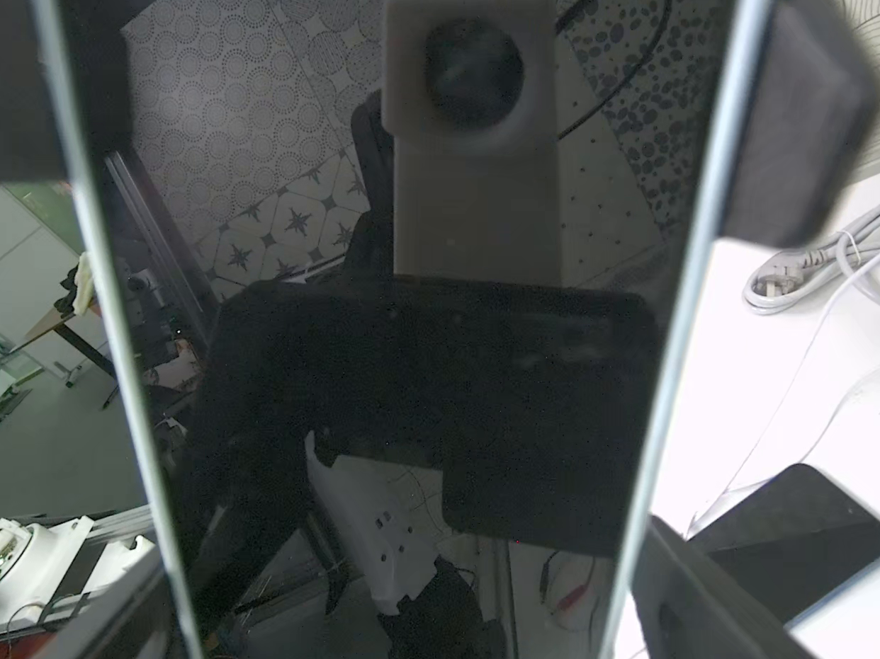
Is the gripper going to be short of the phone at (796, 542) even after moving 9.8 inches in the direction it points?
no

Figure out whether the phone at (796, 542) lies left or right of the hand. Tell me briefly.
In the photo, the phone at (796, 542) is found to the right of the gripper.

